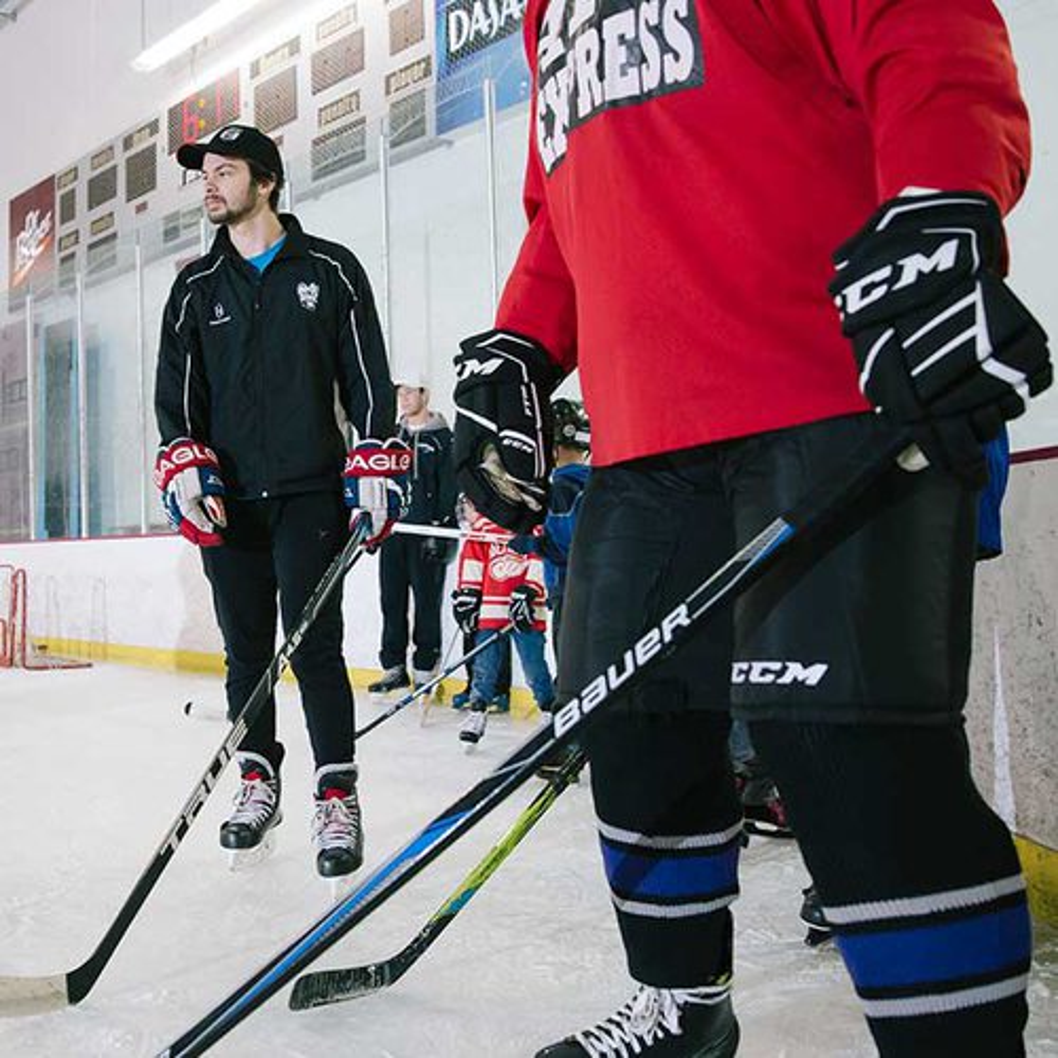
| the black hockey socks at x=669, y=841 - width (meters) | 0.2 |
| the black hockey glove at x=940, y=324 estimated length (meters) | 0.3 |
| the black hockey skate at x=252, y=811 measured width (meters) | 0.1 |
